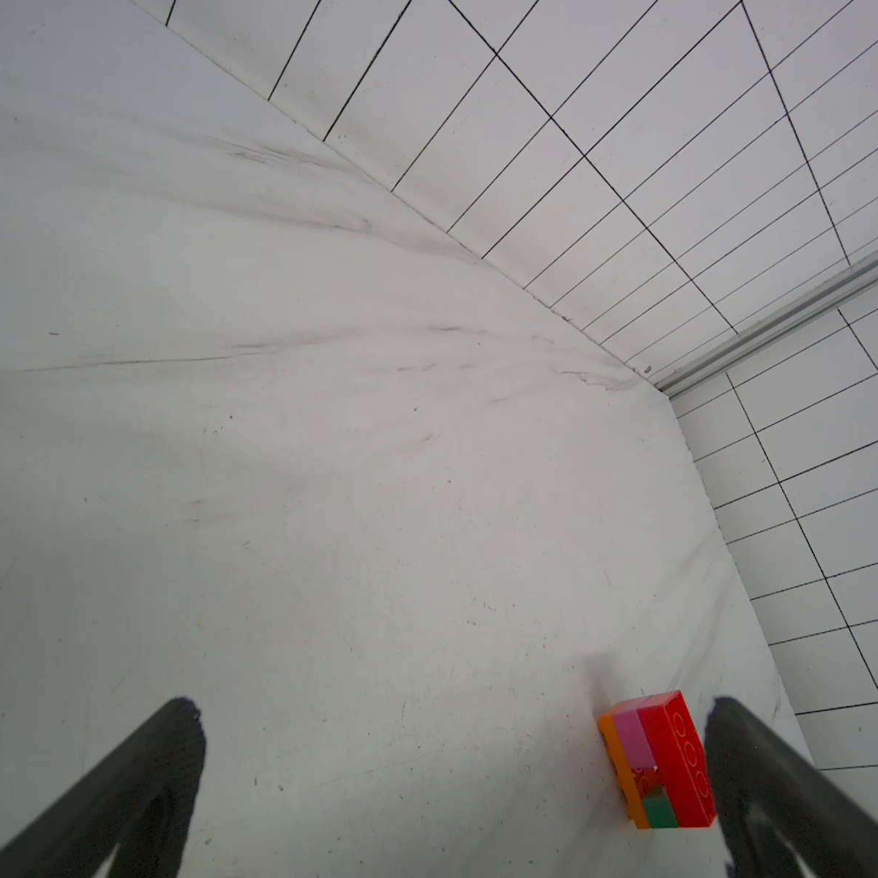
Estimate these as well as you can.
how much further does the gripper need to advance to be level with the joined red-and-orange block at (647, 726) Roughly 142mm.
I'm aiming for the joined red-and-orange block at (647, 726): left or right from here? The joined red-and-orange block at (647, 726)? right.
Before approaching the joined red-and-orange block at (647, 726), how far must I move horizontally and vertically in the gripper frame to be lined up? It's 126mm right and 207mm down in the gripper's frame.
